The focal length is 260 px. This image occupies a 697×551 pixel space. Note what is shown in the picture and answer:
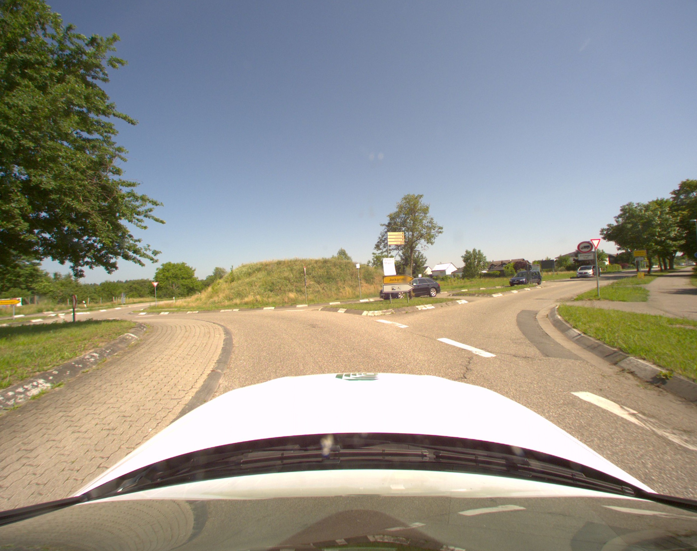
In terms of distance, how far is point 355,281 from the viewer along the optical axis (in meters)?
28.2

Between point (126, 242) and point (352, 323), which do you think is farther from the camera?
point (126, 242)

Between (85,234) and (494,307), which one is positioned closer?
(85,234)

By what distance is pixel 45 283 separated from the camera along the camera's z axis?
187 feet

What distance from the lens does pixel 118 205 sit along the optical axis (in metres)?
7.72

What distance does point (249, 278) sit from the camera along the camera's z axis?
30355 mm

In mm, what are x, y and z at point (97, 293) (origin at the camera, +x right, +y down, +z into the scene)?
(-75189, 5577, 76674)

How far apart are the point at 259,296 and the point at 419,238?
18101 millimetres

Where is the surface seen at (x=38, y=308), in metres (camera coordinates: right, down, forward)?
(-39.66, 4.30, 32.84)

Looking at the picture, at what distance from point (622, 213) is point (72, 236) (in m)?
46.5

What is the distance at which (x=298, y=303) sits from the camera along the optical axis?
64.9ft

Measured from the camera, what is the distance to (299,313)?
1166 cm

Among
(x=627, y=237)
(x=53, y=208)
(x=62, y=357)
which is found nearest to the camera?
(x=62, y=357)

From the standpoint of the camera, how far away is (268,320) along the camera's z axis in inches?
390

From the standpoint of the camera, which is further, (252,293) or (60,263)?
(252,293)

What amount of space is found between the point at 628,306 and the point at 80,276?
20.4 m

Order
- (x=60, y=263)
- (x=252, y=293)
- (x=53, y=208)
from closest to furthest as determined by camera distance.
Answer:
1. (x=53, y=208)
2. (x=60, y=263)
3. (x=252, y=293)

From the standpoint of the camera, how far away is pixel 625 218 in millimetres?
30974

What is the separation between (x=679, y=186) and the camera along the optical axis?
32127 millimetres

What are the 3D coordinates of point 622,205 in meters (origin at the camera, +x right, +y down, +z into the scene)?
(31.77, -7.99, 30.78)

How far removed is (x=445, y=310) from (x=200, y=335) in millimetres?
8666

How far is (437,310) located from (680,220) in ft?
133

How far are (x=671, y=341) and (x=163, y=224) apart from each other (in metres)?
14.6
